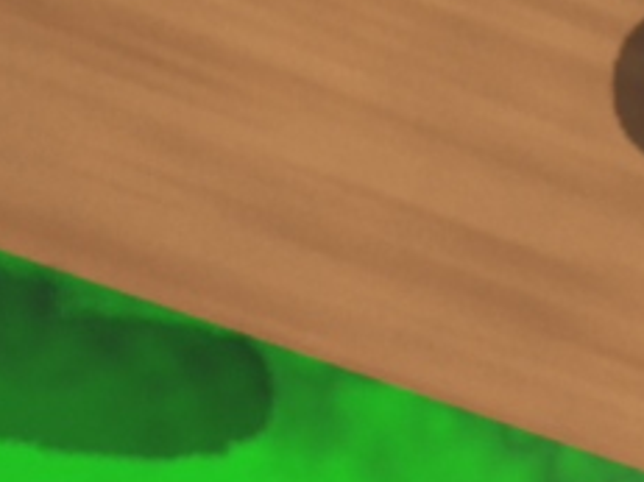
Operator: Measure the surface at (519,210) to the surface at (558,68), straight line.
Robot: Approx. 2.3 cm.
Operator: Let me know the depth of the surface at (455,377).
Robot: Approx. 15.4 cm.
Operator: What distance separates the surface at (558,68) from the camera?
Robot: Approx. 14.8 cm.
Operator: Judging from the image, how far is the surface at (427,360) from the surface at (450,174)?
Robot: Approx. 3.0 cm.
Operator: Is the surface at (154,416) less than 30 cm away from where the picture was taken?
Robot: Yes.
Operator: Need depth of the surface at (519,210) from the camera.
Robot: Approx. 15.1 cm.
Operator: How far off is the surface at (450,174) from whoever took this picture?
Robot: Approx. 15.1 cm.
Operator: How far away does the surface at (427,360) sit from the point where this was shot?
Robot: Approx. 15.4 cm.
